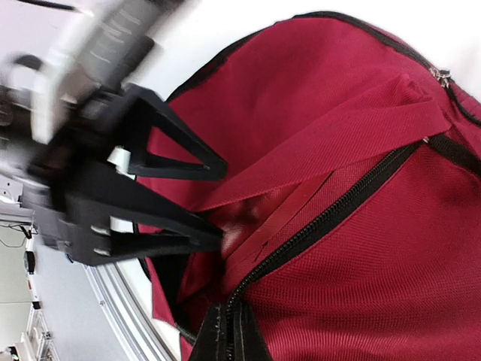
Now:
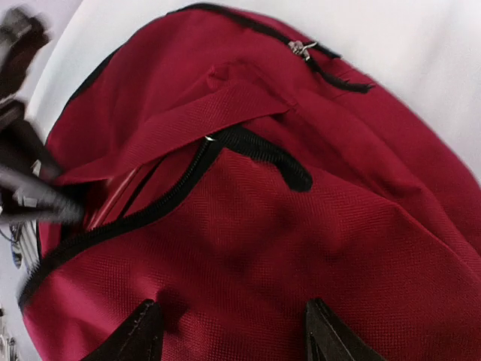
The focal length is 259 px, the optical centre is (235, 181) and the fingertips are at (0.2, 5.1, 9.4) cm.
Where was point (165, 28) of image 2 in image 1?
[308, 32]
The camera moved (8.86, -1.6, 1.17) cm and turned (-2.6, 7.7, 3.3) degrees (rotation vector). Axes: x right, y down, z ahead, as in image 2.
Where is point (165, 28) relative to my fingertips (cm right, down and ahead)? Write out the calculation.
In image 1: (308, 32)
Lens distortion: too large to triangulate
Depth ~ 18.9 cm
Right of the camera ~ -5.9 cm
Down from the camera ~ -12.9 cm
From the fingertips = (right, down, depth) - fingertips = (-5.9, -12.9, 18.9) - (0.2, 5.1, 9.4) = (-6.1, -18.0, 9.5) cm
Between the fingers? no
